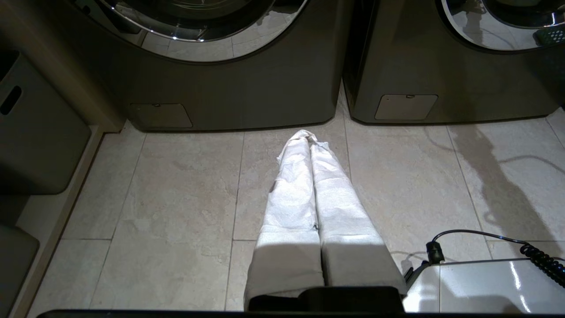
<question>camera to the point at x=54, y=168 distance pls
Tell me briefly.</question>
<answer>Looks like 79.2 centimeters.</answer>
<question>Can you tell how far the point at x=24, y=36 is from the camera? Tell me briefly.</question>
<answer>Roughly 65.1 centimeters from the viewpoint.</answer>
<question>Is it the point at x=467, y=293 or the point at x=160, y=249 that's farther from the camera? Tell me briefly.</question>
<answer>The point at x=160, y=249 is farther.</answer>
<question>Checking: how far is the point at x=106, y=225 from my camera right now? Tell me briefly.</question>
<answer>Estimated at 83.2 centimeters.</answer>
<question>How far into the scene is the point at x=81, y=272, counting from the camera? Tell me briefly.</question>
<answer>Roughly 76.8 centimeters from the viewpoint.</answer>
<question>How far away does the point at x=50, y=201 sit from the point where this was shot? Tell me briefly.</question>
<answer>That's 83.6 centimeters.</answer>
